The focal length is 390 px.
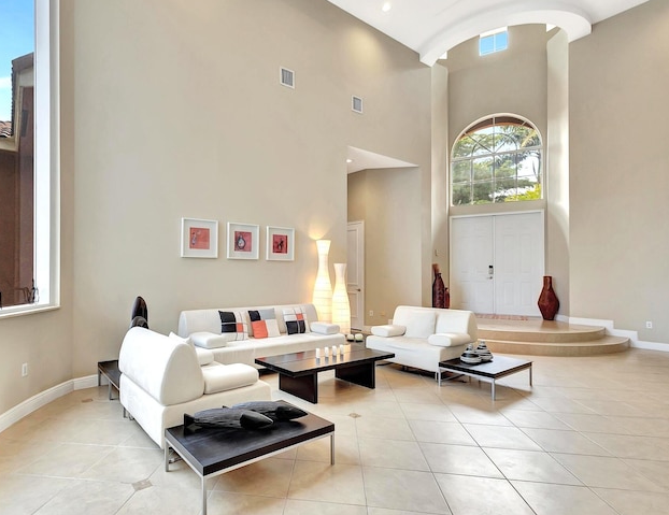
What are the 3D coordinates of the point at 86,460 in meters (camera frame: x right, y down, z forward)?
(-1.69, 1.38, 2.63)

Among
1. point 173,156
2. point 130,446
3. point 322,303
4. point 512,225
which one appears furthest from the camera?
point 512,225

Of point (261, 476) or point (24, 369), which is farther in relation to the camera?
point (24, 369)

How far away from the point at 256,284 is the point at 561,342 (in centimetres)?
494

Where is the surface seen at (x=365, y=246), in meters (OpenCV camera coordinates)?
(0.67, -0.24, 8.51)

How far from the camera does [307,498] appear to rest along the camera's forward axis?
2222mm

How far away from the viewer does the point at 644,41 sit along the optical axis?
6597 mm

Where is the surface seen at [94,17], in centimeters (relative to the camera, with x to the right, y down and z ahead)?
(-264, -263, 422)

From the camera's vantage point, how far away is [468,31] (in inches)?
277

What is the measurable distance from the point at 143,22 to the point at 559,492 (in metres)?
5.96

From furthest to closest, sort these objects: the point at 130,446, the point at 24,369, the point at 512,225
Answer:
the point at 512,225, the point at 24,369, the point at 130,446

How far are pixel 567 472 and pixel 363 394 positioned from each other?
2016 mm

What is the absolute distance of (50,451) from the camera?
2762 millimetres

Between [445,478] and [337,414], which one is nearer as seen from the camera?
[445,478]

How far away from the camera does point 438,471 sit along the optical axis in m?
2.54

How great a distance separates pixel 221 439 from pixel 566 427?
284 centimetres

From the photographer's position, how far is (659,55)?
6.46m

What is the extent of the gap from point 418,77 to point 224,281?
19.0ft

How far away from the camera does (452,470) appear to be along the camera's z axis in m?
2.56

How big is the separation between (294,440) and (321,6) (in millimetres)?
6589

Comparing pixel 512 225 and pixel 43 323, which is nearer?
pixel 43 323

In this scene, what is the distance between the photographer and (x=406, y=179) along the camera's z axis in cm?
798

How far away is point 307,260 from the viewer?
6.19 metres
